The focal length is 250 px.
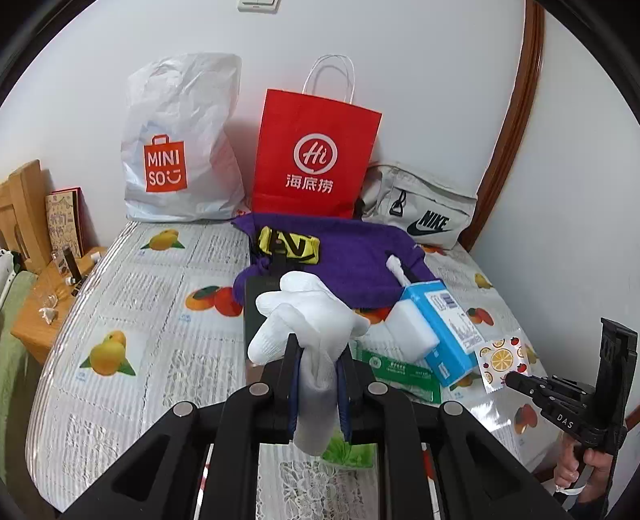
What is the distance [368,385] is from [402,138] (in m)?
0.660

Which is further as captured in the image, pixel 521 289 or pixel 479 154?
pixel 479 154

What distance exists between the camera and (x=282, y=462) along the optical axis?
0.175 metres

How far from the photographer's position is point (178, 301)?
0.976 feet

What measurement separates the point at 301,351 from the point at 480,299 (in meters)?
0.549

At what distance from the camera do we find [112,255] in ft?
1.054

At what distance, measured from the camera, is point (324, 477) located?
170mm

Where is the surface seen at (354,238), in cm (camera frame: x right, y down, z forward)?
(7.5, -4.7, 53.2)

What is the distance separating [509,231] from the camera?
2.083 feet

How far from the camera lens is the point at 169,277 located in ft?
1.065

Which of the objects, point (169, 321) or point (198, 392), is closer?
point (198, 392)

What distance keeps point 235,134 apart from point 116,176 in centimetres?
35.0

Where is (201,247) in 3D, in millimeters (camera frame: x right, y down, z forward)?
(-206, -25, 397)

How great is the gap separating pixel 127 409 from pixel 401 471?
0.273 m

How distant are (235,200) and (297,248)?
17.6 cm

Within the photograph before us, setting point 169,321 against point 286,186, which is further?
point 286,186

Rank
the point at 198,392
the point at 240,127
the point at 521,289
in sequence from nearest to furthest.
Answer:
the point at 198,392
the point at 240,127
the point at 521,289

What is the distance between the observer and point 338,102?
0.401 m

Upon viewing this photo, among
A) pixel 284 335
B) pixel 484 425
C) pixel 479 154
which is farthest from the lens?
pixel 479 154

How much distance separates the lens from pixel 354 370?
8.8 cm

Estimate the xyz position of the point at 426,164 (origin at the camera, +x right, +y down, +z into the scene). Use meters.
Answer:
(0.309, -0.282, 0.639)

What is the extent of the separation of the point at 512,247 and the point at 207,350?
85.4 cm

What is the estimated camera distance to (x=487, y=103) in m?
0.523
